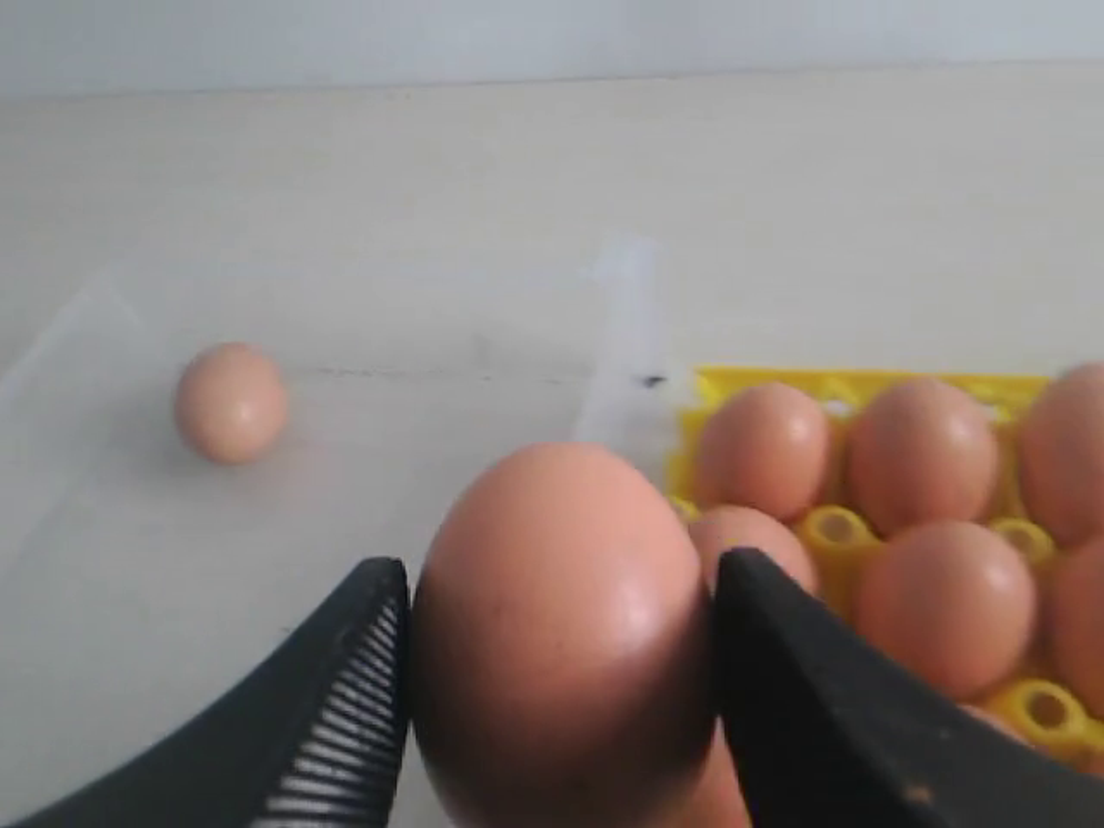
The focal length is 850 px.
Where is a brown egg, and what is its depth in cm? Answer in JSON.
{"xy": [561, 694], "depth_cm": 9.2}
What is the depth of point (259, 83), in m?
0.59
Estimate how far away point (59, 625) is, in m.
0.32
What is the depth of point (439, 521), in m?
0.33
